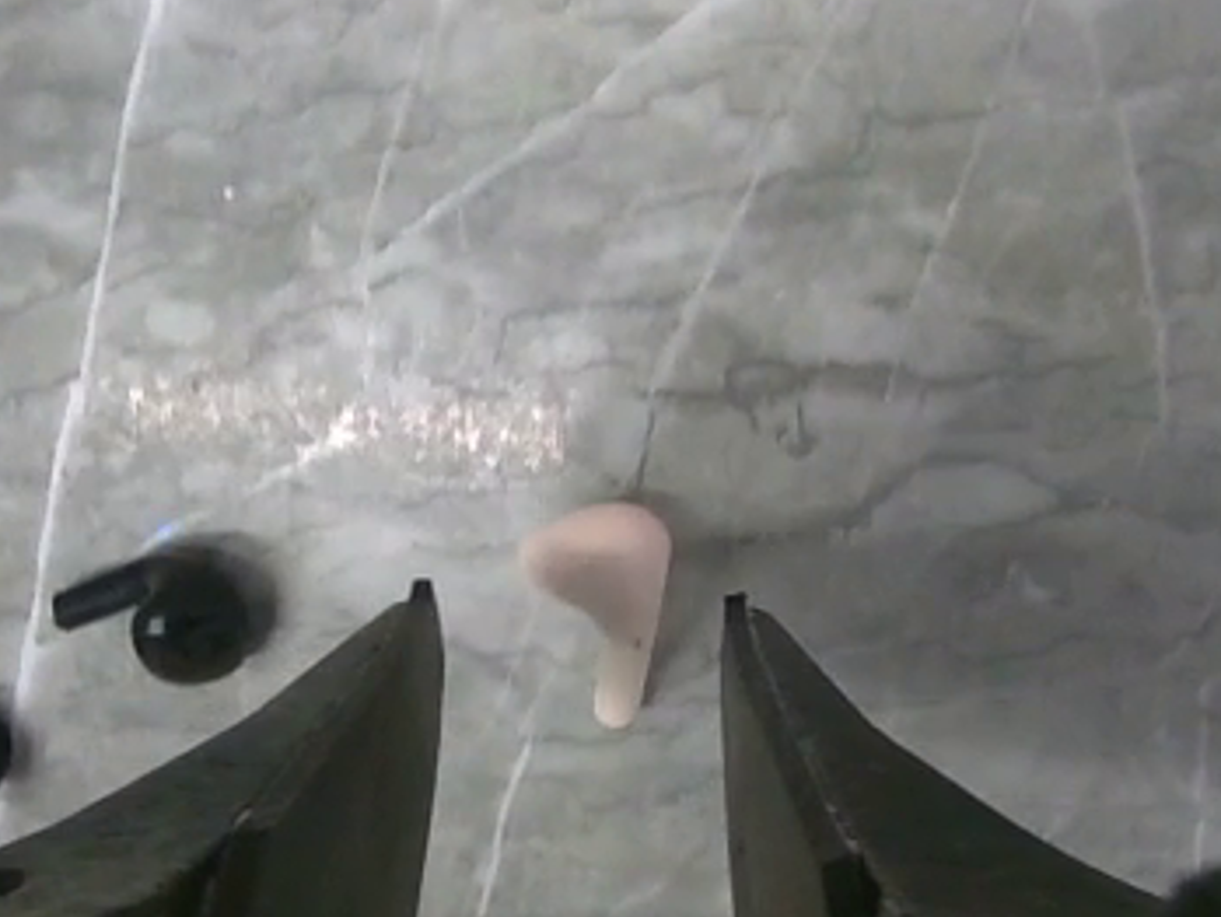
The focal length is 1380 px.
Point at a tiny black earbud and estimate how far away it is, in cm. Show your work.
Location: (197, 600)
Edge pixels: (143, 558), (197, 683)
Size in the image = sqrt((197 - 143)^2 + (683 - 558)^2) = 136 px
True size: about 1.9 cm
Distance from the camera = focal length * true size / size in the image = 1380 * 1.9 / 136 = 19.3 cm
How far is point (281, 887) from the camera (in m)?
0.09
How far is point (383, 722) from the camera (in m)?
0.12
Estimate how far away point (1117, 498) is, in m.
0.16
